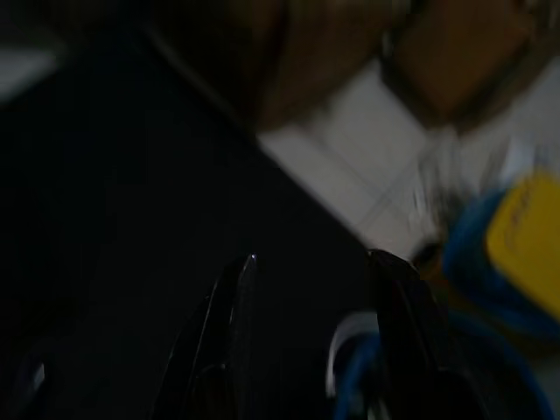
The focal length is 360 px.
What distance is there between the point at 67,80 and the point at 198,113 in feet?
1.071

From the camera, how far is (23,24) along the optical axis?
89.8 cm

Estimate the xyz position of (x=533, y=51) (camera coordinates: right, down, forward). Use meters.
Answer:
(0.652, -0.397, 0.915)

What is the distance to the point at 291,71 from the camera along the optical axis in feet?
2.628

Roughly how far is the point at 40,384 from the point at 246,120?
712mm

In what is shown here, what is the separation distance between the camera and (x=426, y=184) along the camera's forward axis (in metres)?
1.002

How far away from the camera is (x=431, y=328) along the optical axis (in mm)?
73

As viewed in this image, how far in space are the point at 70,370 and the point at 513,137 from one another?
1.356m

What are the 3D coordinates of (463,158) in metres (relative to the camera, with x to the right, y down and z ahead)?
(0.549, -0.140, 1.062)

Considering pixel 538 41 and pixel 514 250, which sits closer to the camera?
pixel 514 250

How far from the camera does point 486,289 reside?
636 millimetres

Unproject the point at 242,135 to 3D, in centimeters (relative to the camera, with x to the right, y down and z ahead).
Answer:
(-9.8, -18.6, 94.0)

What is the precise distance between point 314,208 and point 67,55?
74.3 cm

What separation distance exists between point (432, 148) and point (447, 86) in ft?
0.585

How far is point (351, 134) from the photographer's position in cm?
101.3

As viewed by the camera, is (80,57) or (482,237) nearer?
(482,237)

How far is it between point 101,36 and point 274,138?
0.527 m

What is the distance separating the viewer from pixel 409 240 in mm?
932

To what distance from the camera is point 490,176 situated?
1.017 meters

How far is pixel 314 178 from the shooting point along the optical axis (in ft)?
3.080
